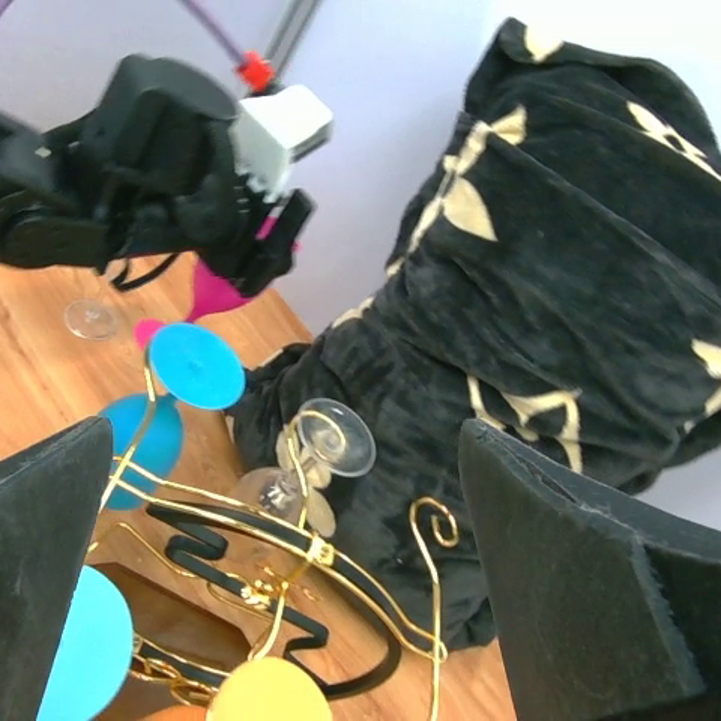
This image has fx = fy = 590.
Q1. how far forward along the tool axis is the black cloth located at (585, 296) relative to the finger tips
I need it in m. Answer in JSON.
A1. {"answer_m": 0.259}

Q2. Is the black cloth located at (585, 296) left or right of the gripper, and by how much, in m? Answer in JSON. Use signs: + is left.
A2. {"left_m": -0.230}

